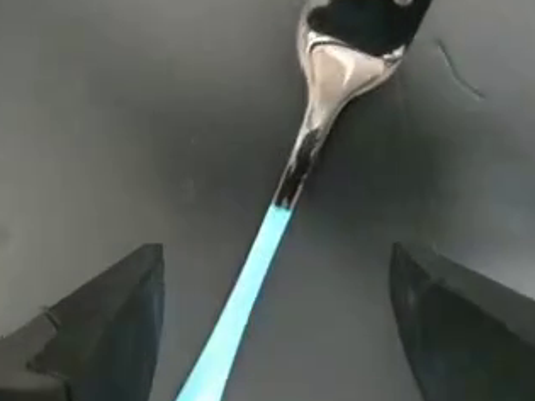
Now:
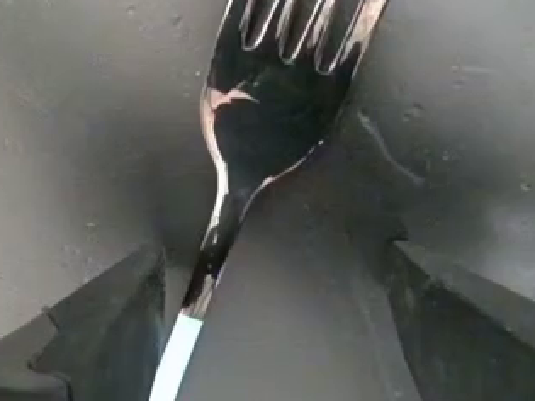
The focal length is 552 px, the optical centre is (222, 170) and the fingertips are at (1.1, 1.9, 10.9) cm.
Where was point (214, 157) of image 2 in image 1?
[306, 74]
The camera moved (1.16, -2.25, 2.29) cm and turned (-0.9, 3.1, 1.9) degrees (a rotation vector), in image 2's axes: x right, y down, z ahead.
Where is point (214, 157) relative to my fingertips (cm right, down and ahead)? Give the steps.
Match in image 1: (306, 74)
Lens distortion: small
With the camera's turn undone = (306, 74) rotated by (0.9, -3.1, -1.9) degrees = (273, 63)
Parallax in y = 63 − 157 = -94 px
Pixels from centre = 63 − 170 = -107 px
Depth = (focal length × move down − pixels from centre × move ahead) ÷ parallax = (552 × (-2.25) − (-107) × 2.29) ÷ (-94) = (-1242 − (-245.03)) ÷ (-94) = -996.97 ÷ (-94) = 10.6 cm
Right of the camera = (x − centre x) × depth ÷ focal length = (214 − 222) × 10.6 ÷ 552 = -0.2 cm
Down from the camera = (y − centre y) × depth ÷ focal length = (157 − 170) × 10.6 ÷ 552 = -0.2 cm
Offset = (right, down, depth) − fingertips = (-0.2, -0.2, 10.6) − (1.1, 1.9, 10.9) = (-1.3, -2.1, -0.3) cm
Between the fingers? no
